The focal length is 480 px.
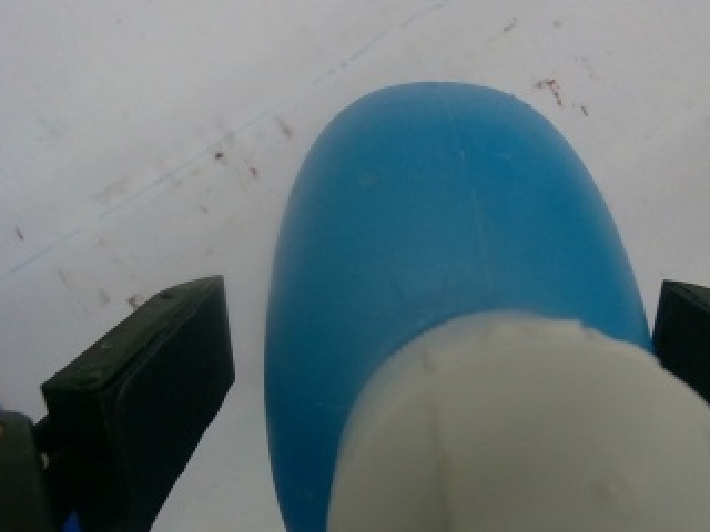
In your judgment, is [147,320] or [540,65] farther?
[540,65]

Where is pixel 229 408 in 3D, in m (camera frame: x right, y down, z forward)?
(-0.057, 0.065, 0.223)

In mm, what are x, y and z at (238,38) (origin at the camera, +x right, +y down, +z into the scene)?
(-51, -101, 217)

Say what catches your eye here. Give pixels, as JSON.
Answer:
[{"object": "bottle", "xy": [451, 222]}, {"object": "white cap", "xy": [538, 433]}]

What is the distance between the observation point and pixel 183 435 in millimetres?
83

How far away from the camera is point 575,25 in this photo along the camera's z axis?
216 mm

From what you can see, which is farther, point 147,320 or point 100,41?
point 100,41

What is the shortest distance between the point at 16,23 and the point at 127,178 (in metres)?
0.08

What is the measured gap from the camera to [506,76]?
0.22 meters

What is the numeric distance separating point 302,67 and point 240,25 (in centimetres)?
3.3

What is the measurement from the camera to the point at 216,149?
21.9cm

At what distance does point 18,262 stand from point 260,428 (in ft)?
0.43

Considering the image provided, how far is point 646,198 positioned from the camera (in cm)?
21.8

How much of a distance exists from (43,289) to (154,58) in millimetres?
113

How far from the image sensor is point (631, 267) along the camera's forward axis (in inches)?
8.54

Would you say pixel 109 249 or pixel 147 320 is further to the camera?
pixel 109 249

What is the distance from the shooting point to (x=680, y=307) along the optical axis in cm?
8.5

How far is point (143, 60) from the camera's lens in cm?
21.8
